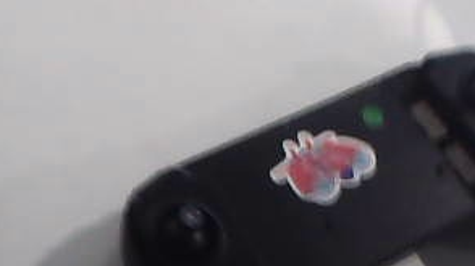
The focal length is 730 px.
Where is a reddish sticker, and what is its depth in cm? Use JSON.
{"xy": [323, 163], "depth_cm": 33.7}
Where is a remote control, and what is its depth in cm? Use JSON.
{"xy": [248, 232], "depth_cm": 31.4}
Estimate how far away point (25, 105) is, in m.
0.360
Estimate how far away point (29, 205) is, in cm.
33.6
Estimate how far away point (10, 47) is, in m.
0.374
